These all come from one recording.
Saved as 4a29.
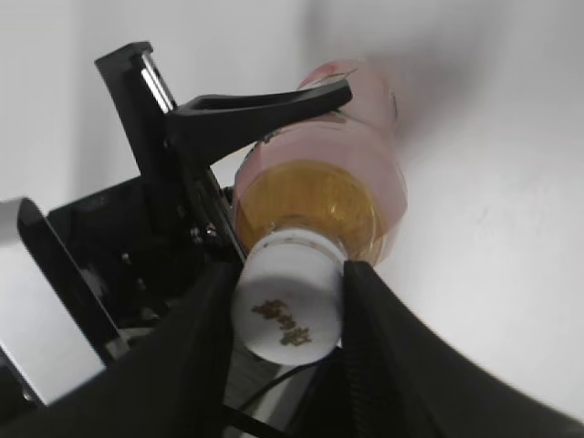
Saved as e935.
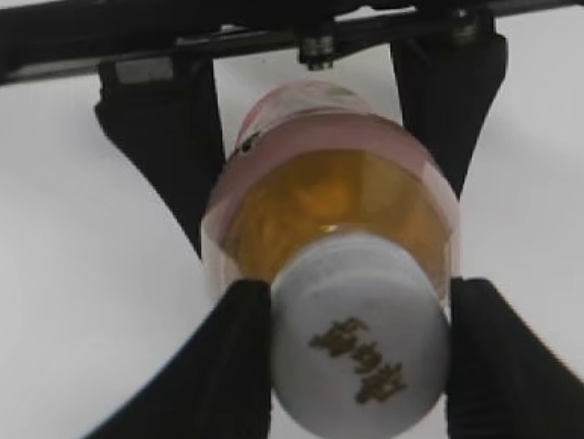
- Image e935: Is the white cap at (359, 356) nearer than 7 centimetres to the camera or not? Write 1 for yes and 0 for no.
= 0
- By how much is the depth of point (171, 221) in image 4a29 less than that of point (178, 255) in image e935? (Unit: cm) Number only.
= 12.2
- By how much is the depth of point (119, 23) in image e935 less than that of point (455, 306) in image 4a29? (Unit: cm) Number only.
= 13.2
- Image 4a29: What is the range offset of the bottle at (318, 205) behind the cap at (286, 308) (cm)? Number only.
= 3.1
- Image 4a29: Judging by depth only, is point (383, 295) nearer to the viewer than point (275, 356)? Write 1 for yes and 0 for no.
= 1
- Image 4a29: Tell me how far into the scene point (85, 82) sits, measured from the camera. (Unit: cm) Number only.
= 45.6
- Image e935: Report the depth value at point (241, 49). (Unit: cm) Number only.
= 19.0
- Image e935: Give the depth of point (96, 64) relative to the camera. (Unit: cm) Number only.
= 18.7
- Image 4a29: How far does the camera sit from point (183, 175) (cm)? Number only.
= 20.7
